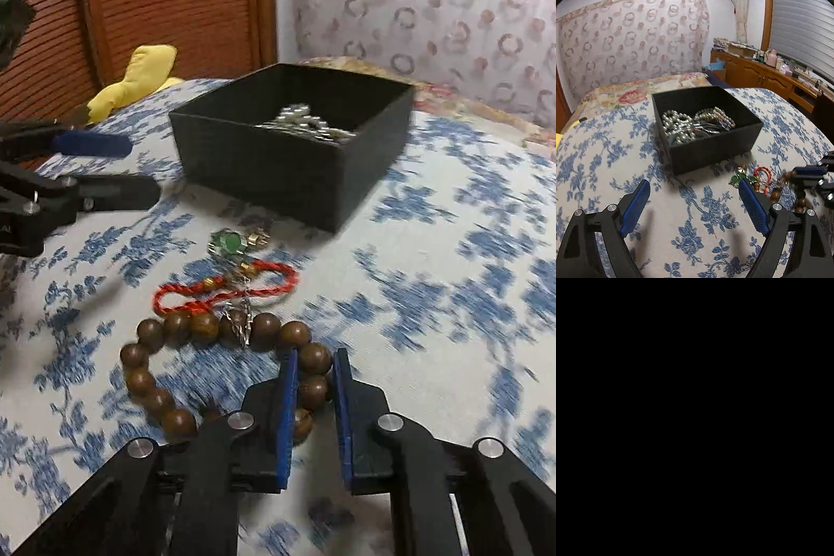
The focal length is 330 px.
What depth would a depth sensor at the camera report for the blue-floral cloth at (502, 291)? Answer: 144 mm
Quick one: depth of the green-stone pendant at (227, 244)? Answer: 182 mm
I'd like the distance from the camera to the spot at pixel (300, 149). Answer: 149 mm
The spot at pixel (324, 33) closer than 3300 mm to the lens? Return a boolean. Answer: true
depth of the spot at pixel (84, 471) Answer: 109 mm
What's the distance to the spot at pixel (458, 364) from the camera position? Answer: 124 mm
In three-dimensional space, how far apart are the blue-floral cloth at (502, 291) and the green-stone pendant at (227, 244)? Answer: 155 mm
